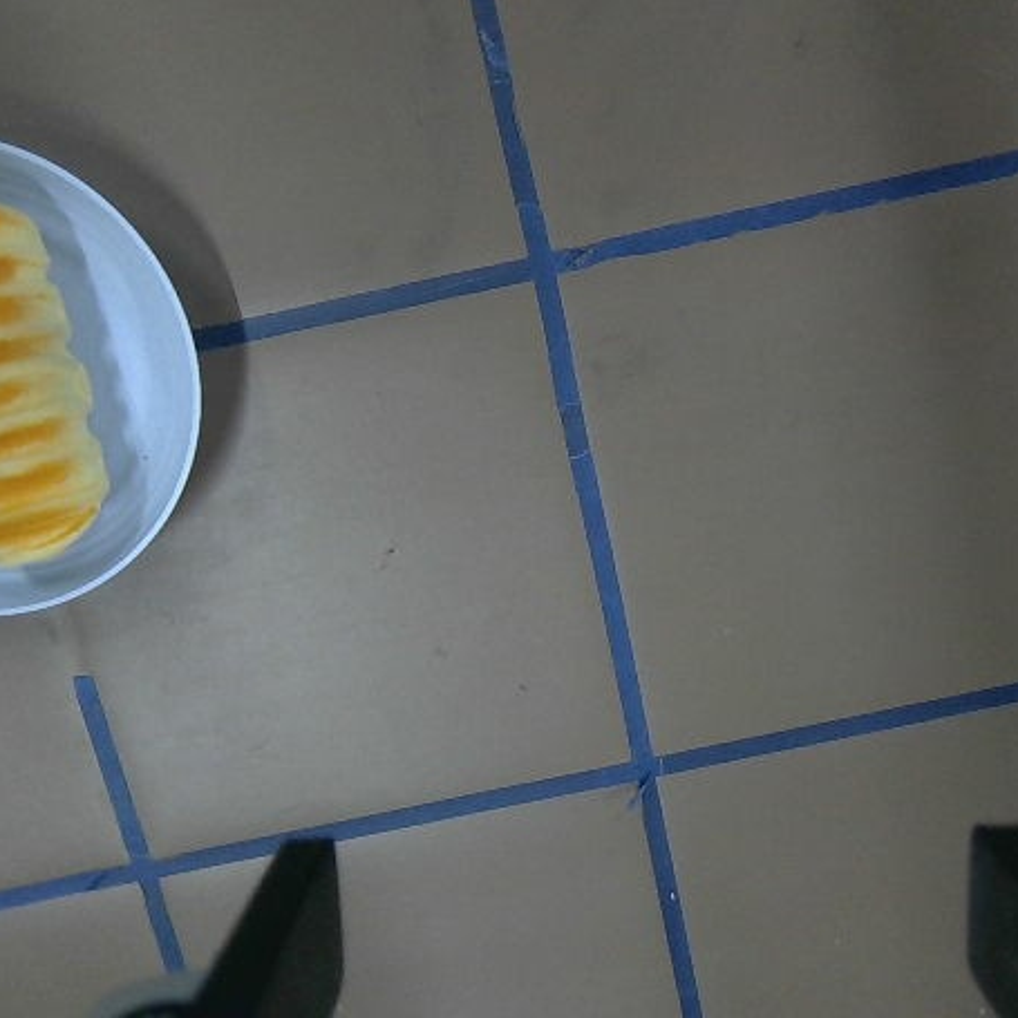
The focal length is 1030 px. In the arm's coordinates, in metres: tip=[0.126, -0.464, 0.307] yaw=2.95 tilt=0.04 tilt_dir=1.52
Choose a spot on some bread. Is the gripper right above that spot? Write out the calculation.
Bread: at (1, 392)
Where the gripper would land: (595, 514)
Gap right in the picture ≈ -0.237 m
Gap up in the picture ≈ 0.062 m
Picture right, in the arm's axes = (cos(yaw), sin(yaw)) = (cos(2.95), sin(2.95)) = (-0.982, 0.190)
Picture up, in the arm's axes = (-sin(yaw), cos(yaw)) = (-0.190, -0.982)
Move = gap right · picture right + gap up · picture up = -0.237 · (-0.982, 0.190) + 0.062 · (-0.190, -0.982) = (0.221, -0.106) m
New position = tip + move = (0.126, -0.464) + (0.221, -0.106) = (0.347, -0.570) m
Distance to move = √(0.221² + (-0.106)²) = 0.245 m
Lined up (within 0.02 m)? 0.245 ≥ 0.02, so no
